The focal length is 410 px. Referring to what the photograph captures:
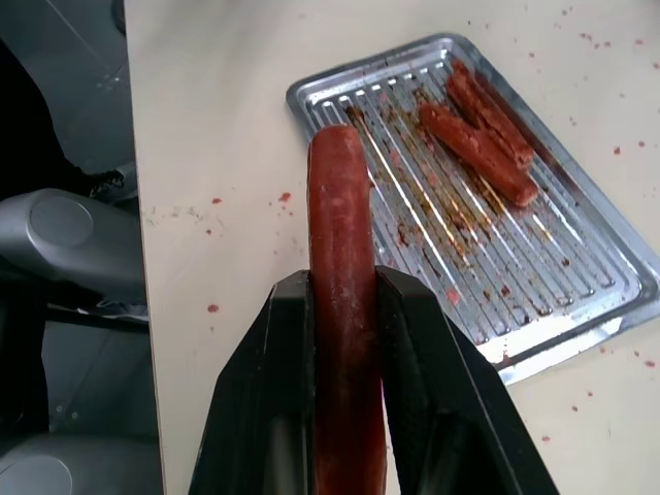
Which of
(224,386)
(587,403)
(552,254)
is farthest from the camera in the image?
(552,254)

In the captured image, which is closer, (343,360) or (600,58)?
(343,360)

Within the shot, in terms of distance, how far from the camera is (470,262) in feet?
0.745

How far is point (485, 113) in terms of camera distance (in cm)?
25.1

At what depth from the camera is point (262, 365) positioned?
64 millimetres

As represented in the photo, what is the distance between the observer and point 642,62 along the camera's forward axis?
282mm

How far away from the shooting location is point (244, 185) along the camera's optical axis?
263 mm

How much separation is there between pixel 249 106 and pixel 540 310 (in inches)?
8.91

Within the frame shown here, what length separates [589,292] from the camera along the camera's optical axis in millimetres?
214

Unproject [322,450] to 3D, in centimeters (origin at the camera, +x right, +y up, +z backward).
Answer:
(0.0, -4.1, -8.3)

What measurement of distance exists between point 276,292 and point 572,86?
29.0 cm

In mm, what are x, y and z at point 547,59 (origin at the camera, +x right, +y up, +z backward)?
(160, 135, -290)

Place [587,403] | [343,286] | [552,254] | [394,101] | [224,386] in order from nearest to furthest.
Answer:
[224,386], [343,286], [587,403], [552,254], [394,101]

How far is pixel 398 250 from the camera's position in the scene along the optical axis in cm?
23.3

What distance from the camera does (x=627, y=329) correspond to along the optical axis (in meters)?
0.203

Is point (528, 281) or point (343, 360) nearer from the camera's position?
point (343, 360)

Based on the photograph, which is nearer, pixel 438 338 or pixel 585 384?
pixel 438 338

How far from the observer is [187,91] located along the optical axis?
0.980 feet

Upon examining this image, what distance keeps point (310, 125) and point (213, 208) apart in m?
0.084

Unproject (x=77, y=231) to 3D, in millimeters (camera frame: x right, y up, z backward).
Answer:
(-248, 16, -410)

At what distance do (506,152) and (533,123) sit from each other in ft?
0.109

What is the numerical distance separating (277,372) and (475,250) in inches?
7.58

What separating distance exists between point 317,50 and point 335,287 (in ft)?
0.885
